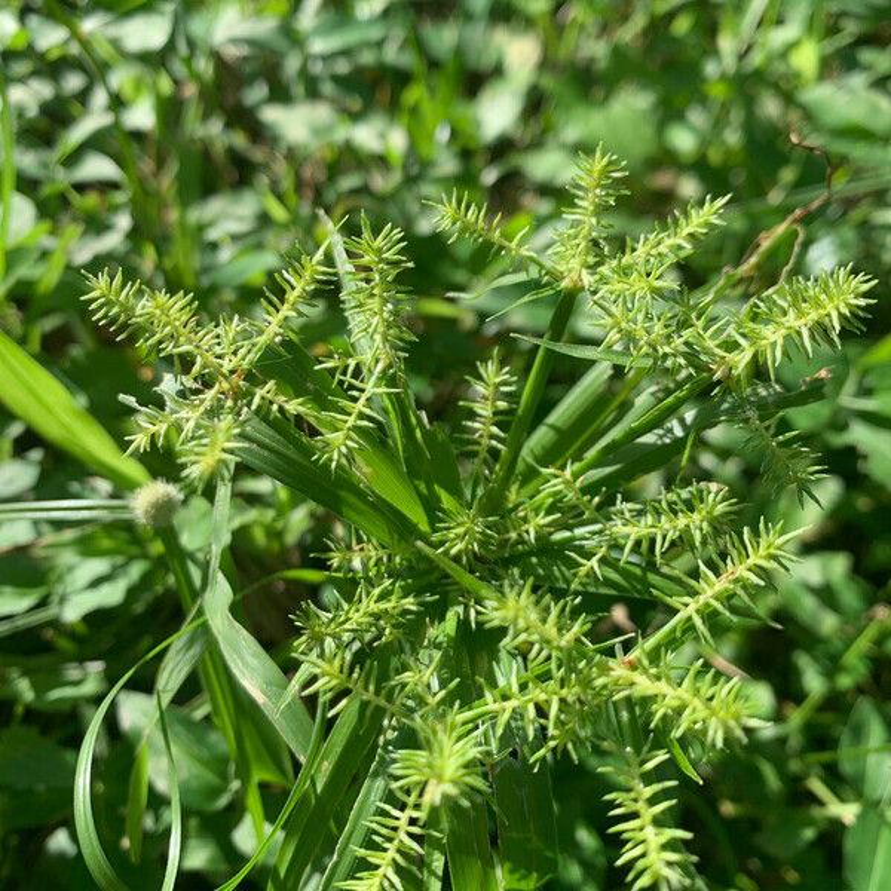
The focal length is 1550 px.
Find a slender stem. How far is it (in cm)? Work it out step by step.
Pixel: (529, 403)
Edges: (489, 510), (573, 290)
Span in the image = √((573 − 489)² + (510 − 290)²) = 235 px
True span ≈ 5.0 cm
Depth = focal length × true span ÷ span in the image = 1550 × 5.0 ÷ 235 = 33.0 cm
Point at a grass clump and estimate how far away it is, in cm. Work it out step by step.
Pixel: (496, 532)
Edges: (431, 882), (585, 158)
Span in the image = √((585 − 431)² + (882 − 158)²) = 740 px
True span ≈ 14.7 cm
Depth = focal length × true span ÷ span in the image = 1550 × 14.7 ÷ 740 = 30.8 cm
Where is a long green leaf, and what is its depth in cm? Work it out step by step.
Pixel: (247, 646)
Edges: (217, 486), (300, 759)
Span in the image = √((300 − 217)² + (759 − 486)²) = 285 px
True span ≈ 5.9 cm
Depth = focal length × true span ÷ span in the image = 1550 × 5.9 ÷ 285 = 32.1 cm
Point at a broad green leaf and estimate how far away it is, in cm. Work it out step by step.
Pixel: (524, 823)
Edges: (519, 759), (530, 888)
Span in the image = √((530 − 519)² + (888 − 759)²) = 129 px
True span ≈ 2.6 cm
Depth = focal length × true span ÷ span in the image = 1550 × 2.6 ÷ 129 = 31.2 cm
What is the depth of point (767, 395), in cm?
32.0
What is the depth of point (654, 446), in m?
0.329
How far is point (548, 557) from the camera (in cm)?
32.2
